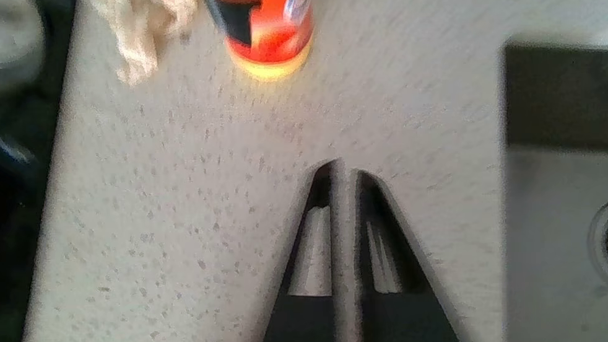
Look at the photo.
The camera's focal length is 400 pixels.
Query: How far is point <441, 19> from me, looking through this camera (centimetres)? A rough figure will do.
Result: 28
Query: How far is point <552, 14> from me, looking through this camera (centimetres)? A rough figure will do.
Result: 28
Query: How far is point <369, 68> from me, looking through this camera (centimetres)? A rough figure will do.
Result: 27
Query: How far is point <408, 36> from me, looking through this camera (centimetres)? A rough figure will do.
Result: 28
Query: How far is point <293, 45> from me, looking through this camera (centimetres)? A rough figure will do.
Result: 24
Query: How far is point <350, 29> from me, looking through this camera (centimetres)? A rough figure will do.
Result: 28
